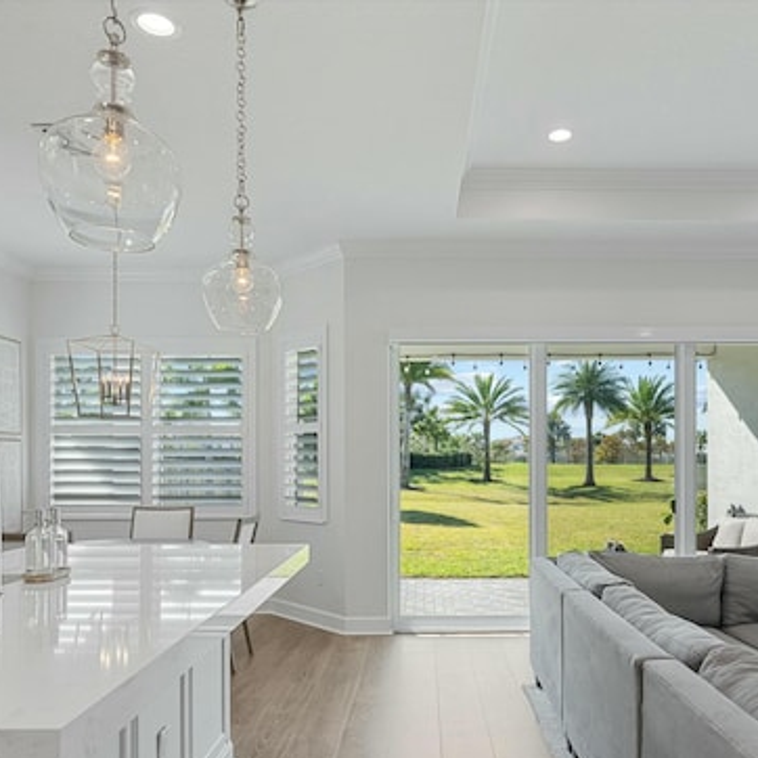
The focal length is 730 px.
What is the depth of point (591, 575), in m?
3.59
